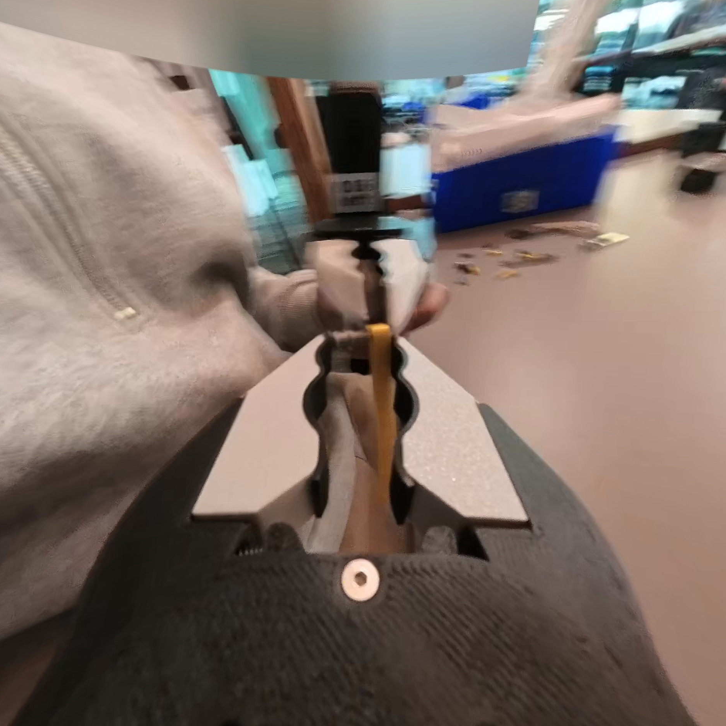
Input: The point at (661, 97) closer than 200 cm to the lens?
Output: no
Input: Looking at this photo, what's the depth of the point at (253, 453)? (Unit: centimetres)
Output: 7.6 cm
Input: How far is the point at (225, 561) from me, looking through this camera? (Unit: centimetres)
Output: 5.5 cm
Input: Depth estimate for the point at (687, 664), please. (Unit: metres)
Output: 0.131 m
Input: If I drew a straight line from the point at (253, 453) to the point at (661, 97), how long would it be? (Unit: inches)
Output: 203.4 in
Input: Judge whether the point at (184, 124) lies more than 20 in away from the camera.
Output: no
